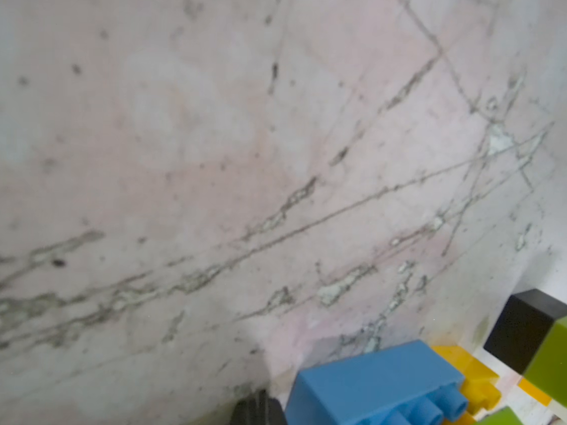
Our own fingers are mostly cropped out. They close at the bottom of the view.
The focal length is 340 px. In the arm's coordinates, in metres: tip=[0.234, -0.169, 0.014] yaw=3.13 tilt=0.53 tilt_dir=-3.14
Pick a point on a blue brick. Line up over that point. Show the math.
Blue brick: pixel (366, 409)
Where the gripper would land: (252, 413)
Gap right in the picture ≈ 0.025 m
Gap up in the picture ≈ 0.005 m
Picture right, in the arm's axes = (cos(yaw), sin(yaw)) = (cos(3.13), sin(3.13)) = (-1.000, 0.012)
Picture up, in the arm's axes = (-sin(yaw), cos(yaw)) = (-0.012, -1.000)
Move = gap right × picture right + gap up × picture up = 0.025 × (-1.000, 0.012) + 0.005 × (-0.012, -1.000) = (-0.025, -0.005) m
New position = tip + move = (0.234, -0.169) + (-0.025, -0.005) = (0.209, -0.174) m
Distance to move = √((-0.025)² + (-0.005)²) = 0.025 m
Lined up already (within 0.02 m)? 0.025 ≥ 0.02, so no
